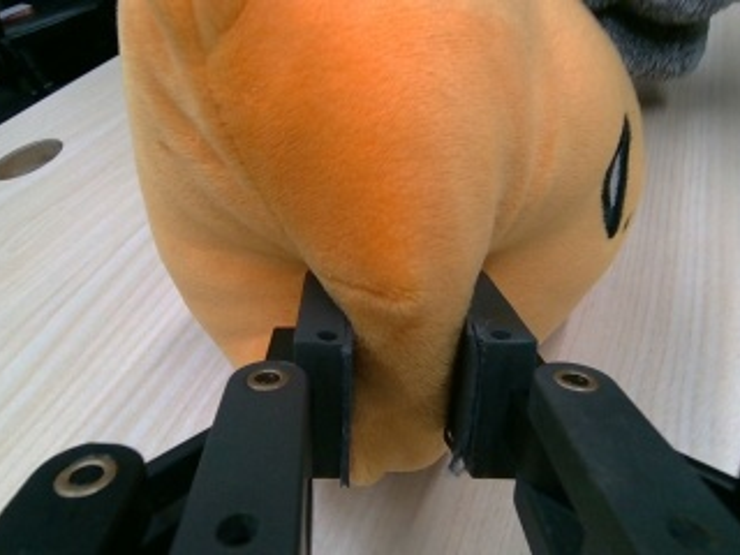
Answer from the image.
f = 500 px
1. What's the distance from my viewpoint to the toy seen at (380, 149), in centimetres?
The depth is 7.9 cm.
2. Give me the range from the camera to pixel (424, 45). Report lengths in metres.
Somewhere near 0.083 m.
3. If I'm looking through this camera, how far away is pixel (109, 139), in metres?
Its depth is about 0.322 m.
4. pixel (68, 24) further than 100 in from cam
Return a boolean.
False
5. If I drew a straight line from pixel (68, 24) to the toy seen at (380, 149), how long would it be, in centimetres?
Straight line: 196.1 cm.
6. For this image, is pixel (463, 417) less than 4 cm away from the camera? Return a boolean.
False
